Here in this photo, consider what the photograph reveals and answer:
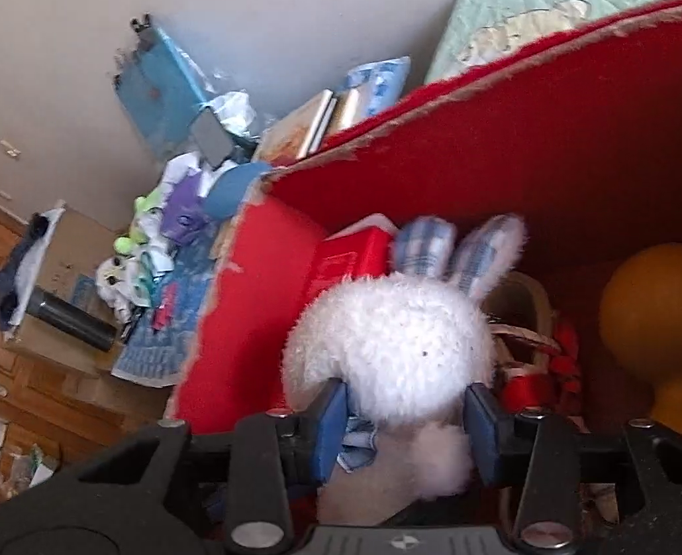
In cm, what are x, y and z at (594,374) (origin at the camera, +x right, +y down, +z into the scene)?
(10.9, 4.3, 19.1)

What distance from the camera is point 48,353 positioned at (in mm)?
994

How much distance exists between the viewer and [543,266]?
9.17 inches

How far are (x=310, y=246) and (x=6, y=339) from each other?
43.62 inches

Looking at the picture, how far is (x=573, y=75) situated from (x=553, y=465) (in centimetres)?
12.6

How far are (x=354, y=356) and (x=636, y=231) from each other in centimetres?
14.1

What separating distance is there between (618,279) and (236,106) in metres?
0.728

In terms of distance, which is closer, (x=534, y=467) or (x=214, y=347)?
(x=534, y=467)

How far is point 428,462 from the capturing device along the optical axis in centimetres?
12.3

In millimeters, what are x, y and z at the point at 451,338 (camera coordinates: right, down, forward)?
(31, 17, 136)

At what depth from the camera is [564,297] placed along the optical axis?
22.2 cm

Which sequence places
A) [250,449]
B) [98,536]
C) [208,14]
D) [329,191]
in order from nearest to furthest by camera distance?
[98,536], [250,449], [329,191], [208,14]

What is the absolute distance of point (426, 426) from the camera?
0.128 m

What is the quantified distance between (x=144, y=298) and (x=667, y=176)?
82.5cm

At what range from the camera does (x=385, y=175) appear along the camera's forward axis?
0.733 ft

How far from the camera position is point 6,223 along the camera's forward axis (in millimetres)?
2076

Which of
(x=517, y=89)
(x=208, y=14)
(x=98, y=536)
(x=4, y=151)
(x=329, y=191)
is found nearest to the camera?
(x=98, y=536)

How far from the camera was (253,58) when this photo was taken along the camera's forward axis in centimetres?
75.8

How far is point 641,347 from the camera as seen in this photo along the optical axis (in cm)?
15.4

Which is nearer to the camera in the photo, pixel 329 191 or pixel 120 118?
pixel 329 191

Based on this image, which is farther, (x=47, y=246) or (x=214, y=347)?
(x=47, y=246)

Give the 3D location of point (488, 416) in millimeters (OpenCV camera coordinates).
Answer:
(33, 31, 105)
